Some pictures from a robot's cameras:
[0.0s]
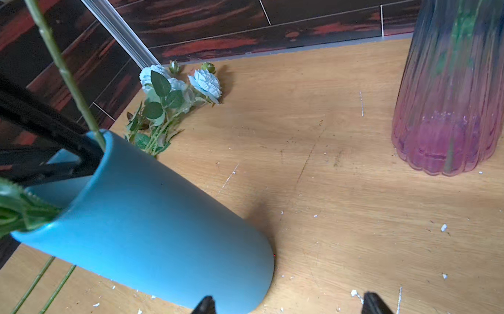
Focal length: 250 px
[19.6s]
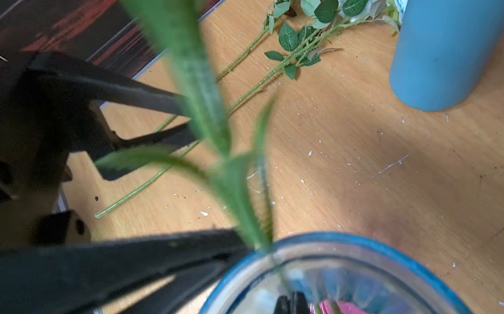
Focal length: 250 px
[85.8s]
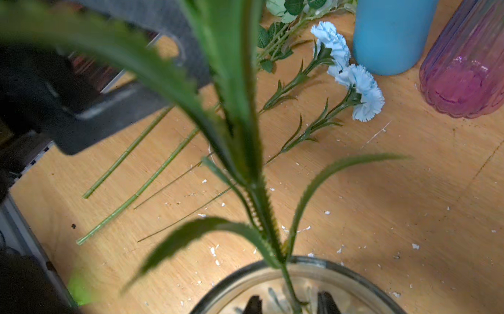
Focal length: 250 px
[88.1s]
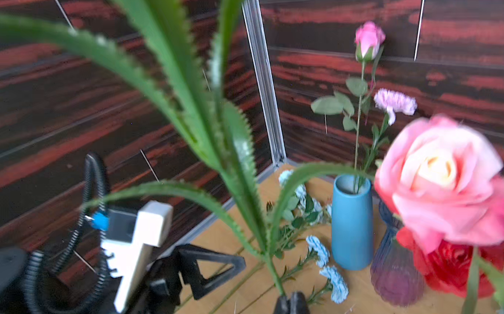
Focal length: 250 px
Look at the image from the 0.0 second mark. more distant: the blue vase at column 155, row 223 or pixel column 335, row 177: Pixel column 335, row 177.
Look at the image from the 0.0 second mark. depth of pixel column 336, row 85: 0.406 meters.
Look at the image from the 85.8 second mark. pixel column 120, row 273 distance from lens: 0.347 meters.
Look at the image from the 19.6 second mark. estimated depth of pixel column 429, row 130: 0.283 meters.
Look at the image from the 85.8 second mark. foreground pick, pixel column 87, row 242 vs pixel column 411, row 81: Pixel column 411, row 81.
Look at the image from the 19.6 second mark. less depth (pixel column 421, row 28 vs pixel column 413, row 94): Pixel column 421, row 28.
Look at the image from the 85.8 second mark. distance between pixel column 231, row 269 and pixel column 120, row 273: 0.155 meters.
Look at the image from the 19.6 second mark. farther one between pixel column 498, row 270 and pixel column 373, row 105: Pixel column 373, row 105.
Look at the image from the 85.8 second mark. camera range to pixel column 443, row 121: 0.291 meters.
